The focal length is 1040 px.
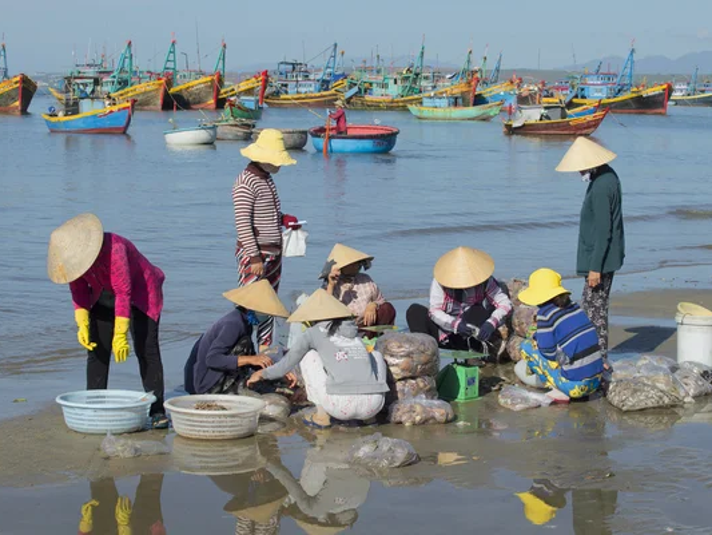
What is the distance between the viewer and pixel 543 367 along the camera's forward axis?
643 centimetres

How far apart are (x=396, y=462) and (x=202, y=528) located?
3.61 ft

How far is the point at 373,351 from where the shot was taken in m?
6.03

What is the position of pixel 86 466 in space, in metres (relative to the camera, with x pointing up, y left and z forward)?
(-0.96, 1.30, 5.06)

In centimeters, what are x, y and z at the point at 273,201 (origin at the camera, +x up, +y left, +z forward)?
(45, 56, 707)

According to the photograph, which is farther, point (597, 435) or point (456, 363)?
point (456, 363)

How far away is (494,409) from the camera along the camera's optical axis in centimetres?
623

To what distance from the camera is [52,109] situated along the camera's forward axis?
5358 centimetres

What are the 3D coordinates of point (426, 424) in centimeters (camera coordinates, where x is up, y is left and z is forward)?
(-88, -40, 585)

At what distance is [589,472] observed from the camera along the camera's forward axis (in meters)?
4.96

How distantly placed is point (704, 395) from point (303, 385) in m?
2.48

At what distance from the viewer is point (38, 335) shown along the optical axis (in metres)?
9.03

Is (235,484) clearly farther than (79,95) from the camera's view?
No

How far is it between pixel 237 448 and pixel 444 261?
7.26 ft

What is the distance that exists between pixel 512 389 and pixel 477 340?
81 cm

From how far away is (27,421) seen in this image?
19.4 feet

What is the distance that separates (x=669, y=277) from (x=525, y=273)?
175 cm

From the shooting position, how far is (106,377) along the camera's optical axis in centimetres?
595

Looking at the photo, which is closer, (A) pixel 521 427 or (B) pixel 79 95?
(A) pixel 521 427

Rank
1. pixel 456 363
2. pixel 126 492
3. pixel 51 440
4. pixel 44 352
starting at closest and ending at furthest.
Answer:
pixel 126 492 → pixel 51 440 → pixel 456 363 → pixel 44 352

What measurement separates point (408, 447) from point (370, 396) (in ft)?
2.05

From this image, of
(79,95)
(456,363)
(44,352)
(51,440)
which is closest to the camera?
(51,440)

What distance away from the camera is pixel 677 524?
427 centimetres
